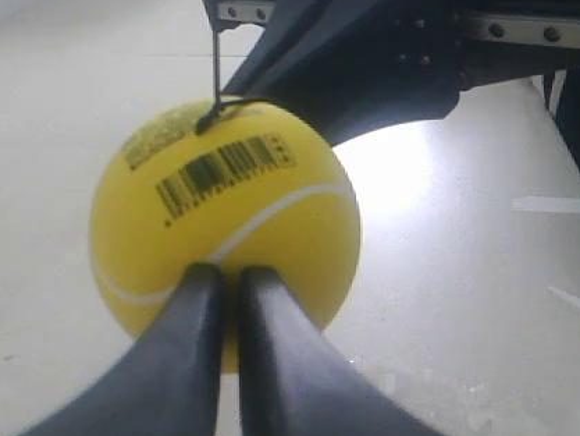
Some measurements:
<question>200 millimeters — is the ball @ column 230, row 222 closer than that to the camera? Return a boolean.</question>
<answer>True</answer>
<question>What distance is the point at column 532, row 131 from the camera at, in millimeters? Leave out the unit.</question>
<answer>586</answer>
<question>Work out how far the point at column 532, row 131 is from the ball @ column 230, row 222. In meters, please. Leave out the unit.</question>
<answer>0.511</answer>
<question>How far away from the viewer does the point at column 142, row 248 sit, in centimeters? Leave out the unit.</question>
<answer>12.9</answer>
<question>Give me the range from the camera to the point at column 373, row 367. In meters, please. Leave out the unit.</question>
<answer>0.364</answer>
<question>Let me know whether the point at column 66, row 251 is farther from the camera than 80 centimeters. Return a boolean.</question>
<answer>False</answer>
